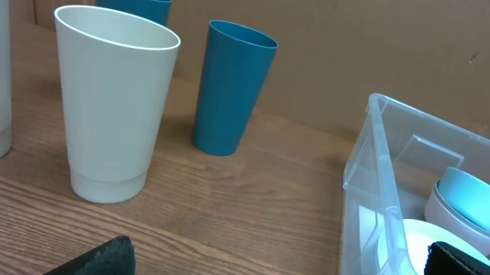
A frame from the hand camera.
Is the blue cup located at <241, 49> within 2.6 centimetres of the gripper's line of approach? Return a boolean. false
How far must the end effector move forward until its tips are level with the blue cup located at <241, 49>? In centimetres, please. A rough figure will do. 28 centimetres
